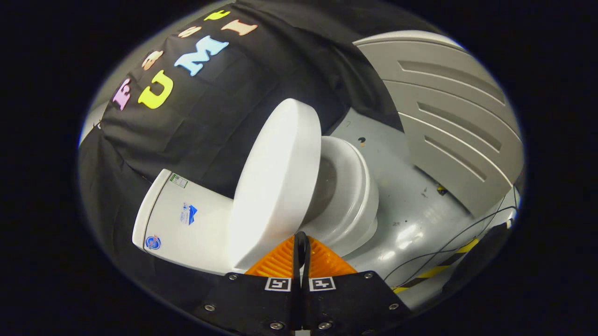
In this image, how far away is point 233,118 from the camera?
0.856m

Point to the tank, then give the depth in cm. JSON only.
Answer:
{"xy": [180, 216], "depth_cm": 33.8}

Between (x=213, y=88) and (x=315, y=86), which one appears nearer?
(x=213, y=88)

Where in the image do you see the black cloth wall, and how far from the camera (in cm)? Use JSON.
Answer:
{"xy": [224, 108], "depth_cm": 80.1}

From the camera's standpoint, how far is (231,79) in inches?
27.87

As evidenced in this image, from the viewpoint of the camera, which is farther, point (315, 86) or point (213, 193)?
point (315, 86)

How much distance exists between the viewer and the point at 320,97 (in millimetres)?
944

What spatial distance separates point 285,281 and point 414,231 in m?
0.517

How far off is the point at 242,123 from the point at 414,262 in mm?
1184

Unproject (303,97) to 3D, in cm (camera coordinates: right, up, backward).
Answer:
(0.3, 59.6, -91.2)

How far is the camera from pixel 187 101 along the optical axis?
683mm

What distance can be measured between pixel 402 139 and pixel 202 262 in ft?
3.158

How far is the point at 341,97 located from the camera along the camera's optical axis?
0.990 m

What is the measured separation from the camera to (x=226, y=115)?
83.2 cm

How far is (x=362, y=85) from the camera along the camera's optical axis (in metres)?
0.763

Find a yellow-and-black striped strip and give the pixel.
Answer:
[438,269]

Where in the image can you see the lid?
(275, 186)

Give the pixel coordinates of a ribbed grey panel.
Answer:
(448, 111)

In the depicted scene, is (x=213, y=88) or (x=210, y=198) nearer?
(x=210, y=198)

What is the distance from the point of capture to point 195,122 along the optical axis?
77.8cm

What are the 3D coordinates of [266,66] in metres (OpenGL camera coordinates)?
(-0.236, 0.793, -0.723)

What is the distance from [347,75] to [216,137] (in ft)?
3.255

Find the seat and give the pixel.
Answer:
[347, 196]
